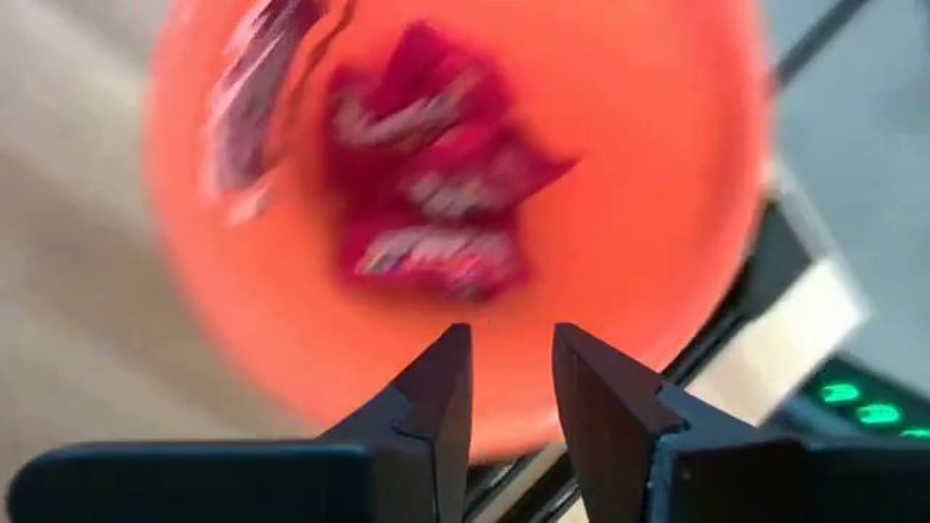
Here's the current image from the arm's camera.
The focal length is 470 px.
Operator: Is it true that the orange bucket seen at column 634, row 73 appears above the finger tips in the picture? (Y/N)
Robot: Y.
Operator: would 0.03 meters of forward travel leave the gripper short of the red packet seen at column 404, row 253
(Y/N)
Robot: Y.
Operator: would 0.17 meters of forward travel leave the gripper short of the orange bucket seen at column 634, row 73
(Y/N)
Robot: N.
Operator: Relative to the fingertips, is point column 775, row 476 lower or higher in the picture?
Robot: In the picture, point column 775, row 476 appears lower than the fingertips.
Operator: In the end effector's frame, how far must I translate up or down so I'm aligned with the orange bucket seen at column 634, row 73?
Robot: The gripper should go 0.060 meters up.
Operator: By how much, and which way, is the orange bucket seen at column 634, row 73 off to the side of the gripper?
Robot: Looks like 0.047 meters to the right.
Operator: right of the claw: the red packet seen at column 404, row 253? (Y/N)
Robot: N.
